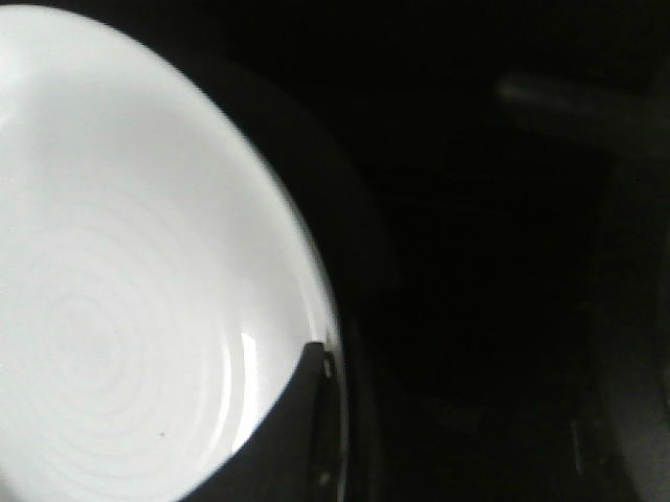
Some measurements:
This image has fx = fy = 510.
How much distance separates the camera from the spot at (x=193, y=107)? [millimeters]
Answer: 141 millimeters
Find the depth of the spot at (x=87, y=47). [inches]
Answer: 5.7 inches
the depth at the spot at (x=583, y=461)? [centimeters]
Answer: 12.4 centimeters
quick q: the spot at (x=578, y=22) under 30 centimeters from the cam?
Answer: Yes
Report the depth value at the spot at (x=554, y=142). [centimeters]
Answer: 12.0 centimeters
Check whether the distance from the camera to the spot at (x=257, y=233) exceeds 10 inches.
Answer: No
